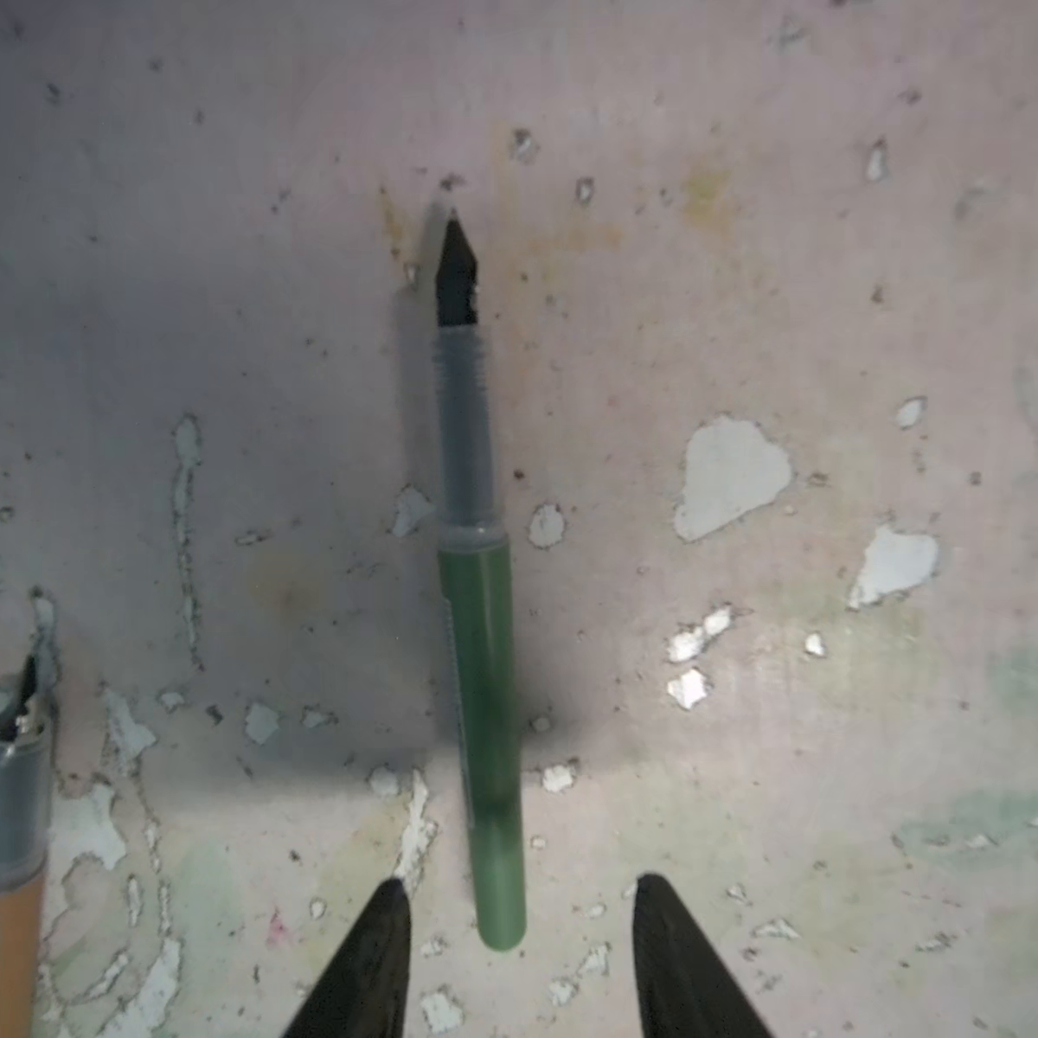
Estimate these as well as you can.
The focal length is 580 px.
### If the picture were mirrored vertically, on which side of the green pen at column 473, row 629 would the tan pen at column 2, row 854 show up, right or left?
left

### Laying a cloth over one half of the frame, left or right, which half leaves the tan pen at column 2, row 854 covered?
left

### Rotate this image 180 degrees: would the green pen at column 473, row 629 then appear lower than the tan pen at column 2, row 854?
yes

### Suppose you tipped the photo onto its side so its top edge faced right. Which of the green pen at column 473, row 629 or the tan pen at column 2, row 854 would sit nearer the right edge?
the green pen

